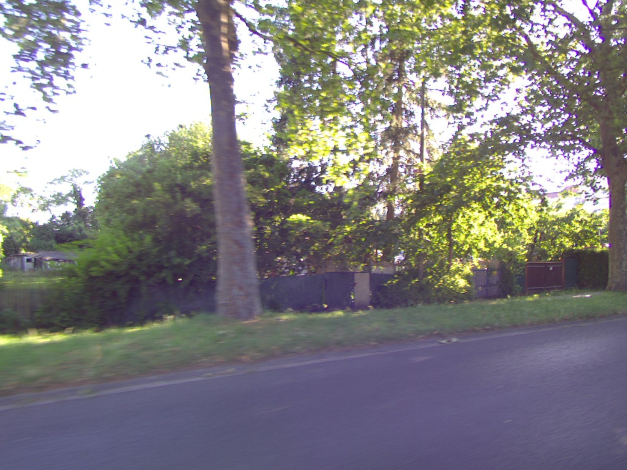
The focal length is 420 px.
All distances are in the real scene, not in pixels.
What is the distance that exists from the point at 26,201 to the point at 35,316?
4832cm

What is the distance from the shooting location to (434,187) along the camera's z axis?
60.9 ft

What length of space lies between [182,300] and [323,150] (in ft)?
22.0

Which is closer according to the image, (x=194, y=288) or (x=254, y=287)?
(x=254, y=287)

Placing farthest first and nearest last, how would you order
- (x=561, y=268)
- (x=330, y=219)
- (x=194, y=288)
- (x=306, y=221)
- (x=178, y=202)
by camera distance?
(x=561, y=268) > (x=330, y=219) > (x=306, y=221) > (x=194, y=288) > (x=178, y=202)

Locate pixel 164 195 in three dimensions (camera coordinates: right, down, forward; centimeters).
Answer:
(-427, -108, 1184)

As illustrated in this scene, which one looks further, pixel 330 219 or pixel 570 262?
pixel 570 262

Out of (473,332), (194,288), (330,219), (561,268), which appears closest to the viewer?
(473,332)

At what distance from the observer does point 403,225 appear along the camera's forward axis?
18.0 meters

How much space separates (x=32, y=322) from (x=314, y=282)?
9.26m

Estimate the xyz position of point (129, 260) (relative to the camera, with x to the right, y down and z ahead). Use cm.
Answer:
(-537, 72, 1196)

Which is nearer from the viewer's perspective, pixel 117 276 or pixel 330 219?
pixel 117 276

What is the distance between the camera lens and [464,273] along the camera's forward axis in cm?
2045

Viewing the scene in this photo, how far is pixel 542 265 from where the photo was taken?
25.5 metres

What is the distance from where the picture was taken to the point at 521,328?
27.3ft

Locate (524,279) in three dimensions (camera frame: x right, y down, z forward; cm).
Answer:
(1180, 243, 2449)

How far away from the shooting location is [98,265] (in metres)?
11.5

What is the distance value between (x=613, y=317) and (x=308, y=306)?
30.1 ft

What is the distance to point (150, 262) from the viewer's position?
39.7ft

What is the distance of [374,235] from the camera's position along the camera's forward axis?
1675 centimetres

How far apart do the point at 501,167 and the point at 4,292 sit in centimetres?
1602

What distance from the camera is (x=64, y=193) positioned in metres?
48.5

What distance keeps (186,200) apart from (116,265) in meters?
2.60
